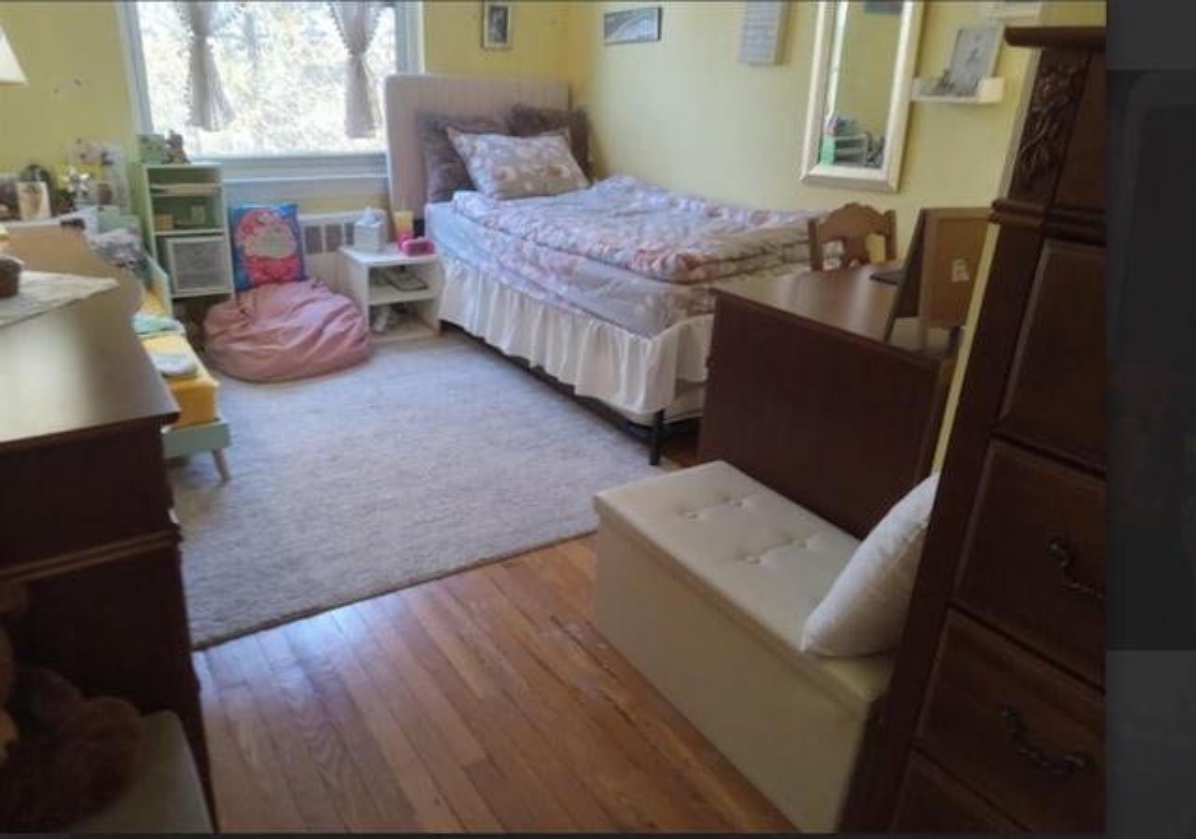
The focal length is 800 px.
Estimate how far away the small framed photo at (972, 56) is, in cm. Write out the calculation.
Edge pixels: (985, 24), (962, 96)
True span ≈ 26.1 cm
Span in pixels = √((985 - 962)² + (96 - 24)²) = 76 px
Depth = focal length × true span / span in pixels = 800 × 26.1 / 76 = 274.7 cm
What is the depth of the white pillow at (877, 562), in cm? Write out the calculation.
Edge pixels: (939, 473), (810, 654)
True span ≈ 35.4 cm
Span in pixels = √((939 - 810)² + (654 - 473)²) = 222 px
Depth = focal length × true span / span in pixels = 800 × 35.4 / 222 = 127.6 cm
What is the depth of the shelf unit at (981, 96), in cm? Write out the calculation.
Edge pixels: (912, 90), (1004, 90)
True span ≈ 32.2 cm
Span in pixels = 1004 - 912 = 92 px
Depth = focal length × true span / span in pixels = 800 × 32.2 / 92 = 280.0 cm
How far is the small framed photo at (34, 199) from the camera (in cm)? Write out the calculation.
Edge pixels: (34, 181), (34, 221)
True span ≈ 15.9 cm
Span in pixels = 221 - 181 = 40 px
Depth = focal length × true span / span in pixels = 800 × 15.9 / 40 = 318.0 cm
